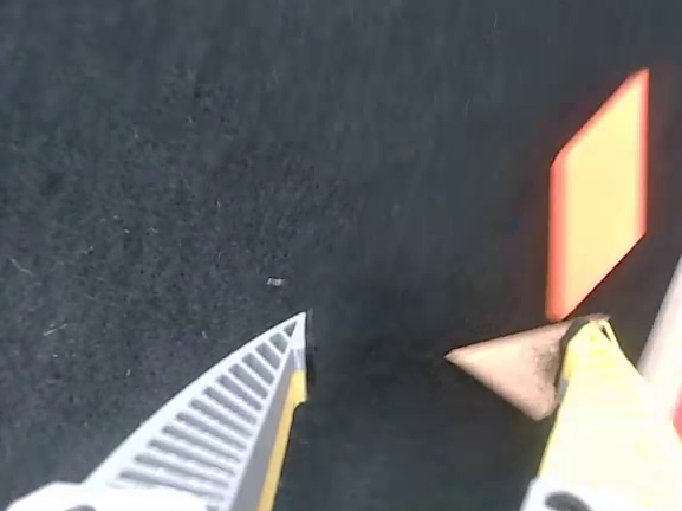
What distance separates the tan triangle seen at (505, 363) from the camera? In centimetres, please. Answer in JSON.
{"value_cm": 15.5}

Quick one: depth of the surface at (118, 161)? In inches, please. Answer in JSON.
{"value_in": 5.9}

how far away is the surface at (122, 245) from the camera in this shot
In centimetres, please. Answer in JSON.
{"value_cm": 15.0}

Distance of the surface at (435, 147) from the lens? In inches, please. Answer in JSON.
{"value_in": 6.3}

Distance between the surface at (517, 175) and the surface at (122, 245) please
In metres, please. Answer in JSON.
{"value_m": 0.117}

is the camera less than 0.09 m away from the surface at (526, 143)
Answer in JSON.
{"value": false}

